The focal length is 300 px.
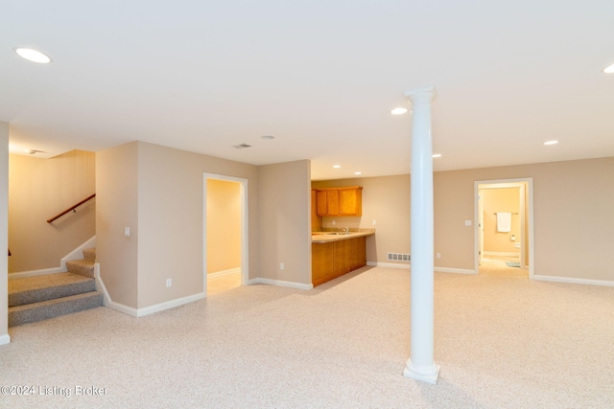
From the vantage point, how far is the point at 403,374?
2.49 meters

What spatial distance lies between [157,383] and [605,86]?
13.8 feet

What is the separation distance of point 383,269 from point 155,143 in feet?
17.7

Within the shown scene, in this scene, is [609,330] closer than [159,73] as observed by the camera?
No

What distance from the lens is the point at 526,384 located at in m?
2.35

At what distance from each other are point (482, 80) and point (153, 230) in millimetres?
4066

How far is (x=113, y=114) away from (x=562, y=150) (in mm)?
6224

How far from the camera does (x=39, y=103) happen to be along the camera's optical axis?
2645 millimetres

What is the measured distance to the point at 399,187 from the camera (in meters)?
7.36

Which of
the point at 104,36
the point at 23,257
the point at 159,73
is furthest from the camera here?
the point at 23,257

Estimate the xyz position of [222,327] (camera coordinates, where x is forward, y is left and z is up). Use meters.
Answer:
(3.56, 0.99, -1.43)

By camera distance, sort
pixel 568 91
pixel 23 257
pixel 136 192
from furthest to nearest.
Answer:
pixel 23 257 > pixel 136 192 > pixel 568 91

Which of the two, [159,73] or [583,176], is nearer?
[159,73]

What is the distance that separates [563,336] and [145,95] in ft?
15.5

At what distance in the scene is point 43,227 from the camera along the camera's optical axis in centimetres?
507

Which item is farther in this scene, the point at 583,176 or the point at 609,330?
the point at 583,176

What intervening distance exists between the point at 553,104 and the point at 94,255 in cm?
650

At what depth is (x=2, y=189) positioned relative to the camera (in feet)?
10.2

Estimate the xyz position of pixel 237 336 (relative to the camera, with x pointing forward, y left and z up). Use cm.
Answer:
(328, 75, -142)

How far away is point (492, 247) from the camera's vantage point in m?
9.53

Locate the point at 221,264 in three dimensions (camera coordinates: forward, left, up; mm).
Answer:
(6629, 1868, -1315)

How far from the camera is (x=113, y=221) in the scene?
4.29 meters

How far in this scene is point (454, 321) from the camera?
3699mm
